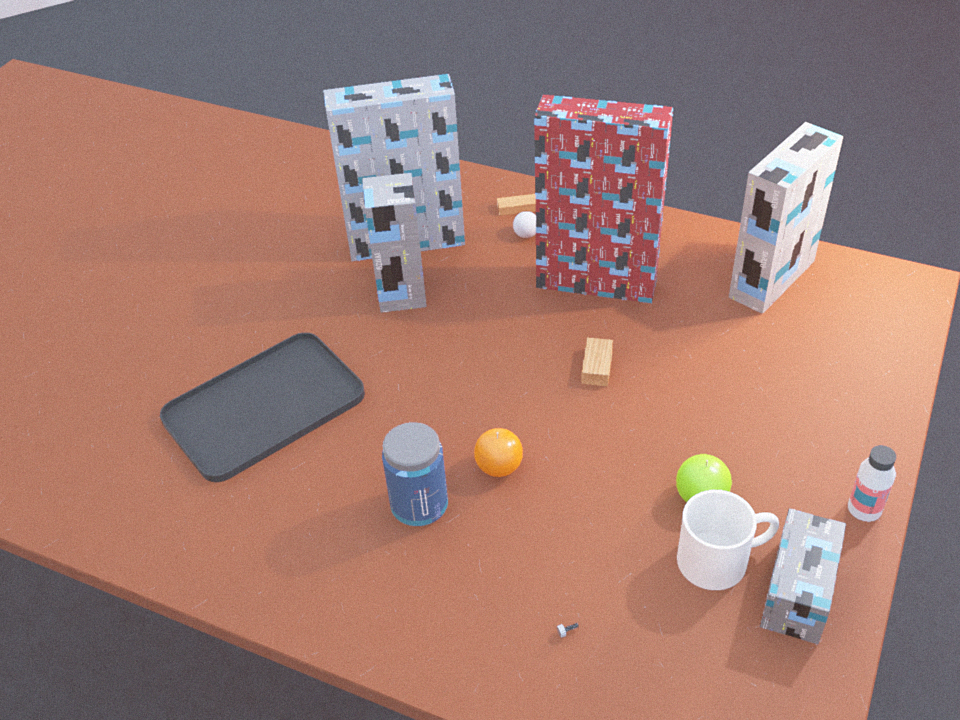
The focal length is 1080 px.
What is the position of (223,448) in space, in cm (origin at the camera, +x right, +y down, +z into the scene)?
(-35.2, 12.2, 148.3)

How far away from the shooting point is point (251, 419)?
151.8 centimetres

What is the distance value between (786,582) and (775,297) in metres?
0.554

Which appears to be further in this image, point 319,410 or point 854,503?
point 319,410

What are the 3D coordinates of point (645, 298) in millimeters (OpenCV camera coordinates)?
(253, -94, 1649)

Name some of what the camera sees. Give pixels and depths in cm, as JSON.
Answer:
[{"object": "box", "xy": [600, 195], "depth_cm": 153.3}]

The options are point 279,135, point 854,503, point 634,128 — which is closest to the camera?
point 854,503

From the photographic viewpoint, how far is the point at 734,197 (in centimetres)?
319.3

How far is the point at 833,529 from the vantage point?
126.4 cm

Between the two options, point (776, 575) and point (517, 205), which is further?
point (517, 205)

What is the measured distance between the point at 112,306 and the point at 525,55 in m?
2.448

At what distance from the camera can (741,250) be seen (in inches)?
62.23

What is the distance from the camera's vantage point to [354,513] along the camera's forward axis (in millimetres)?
1399

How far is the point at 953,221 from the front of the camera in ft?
10.074

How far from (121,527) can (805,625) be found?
857mm

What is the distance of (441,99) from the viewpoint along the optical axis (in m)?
1.572

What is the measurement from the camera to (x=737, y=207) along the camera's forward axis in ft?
10.365

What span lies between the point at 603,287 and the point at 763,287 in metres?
0.237
